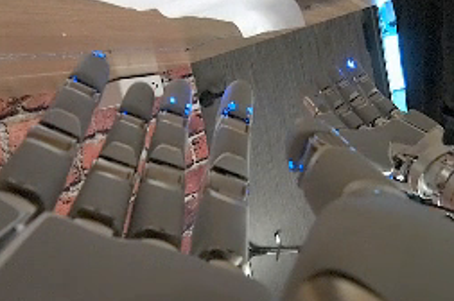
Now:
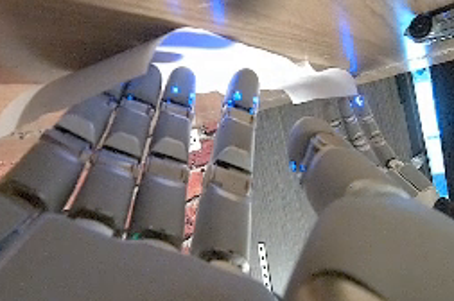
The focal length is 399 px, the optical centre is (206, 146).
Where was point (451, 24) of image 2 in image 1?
out of view
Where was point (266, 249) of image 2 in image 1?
hidden
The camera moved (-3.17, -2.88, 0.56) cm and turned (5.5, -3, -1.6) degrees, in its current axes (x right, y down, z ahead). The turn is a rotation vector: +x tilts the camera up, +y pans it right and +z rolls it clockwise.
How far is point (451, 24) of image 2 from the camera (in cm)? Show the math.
In image 1: out of view, so can't triangulate
Depth: about 22.3 cm
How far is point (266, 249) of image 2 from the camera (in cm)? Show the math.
In image 1: hidden, so can't triangulate
Depth: about 219.3 cm
